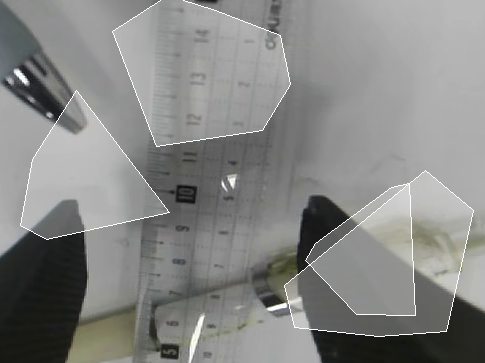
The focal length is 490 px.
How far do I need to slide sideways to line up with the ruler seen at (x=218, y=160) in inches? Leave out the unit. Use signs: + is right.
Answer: 0.3
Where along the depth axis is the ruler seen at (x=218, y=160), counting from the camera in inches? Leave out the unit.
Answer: 4.9
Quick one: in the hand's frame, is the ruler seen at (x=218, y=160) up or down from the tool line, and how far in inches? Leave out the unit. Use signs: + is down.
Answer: -0.4
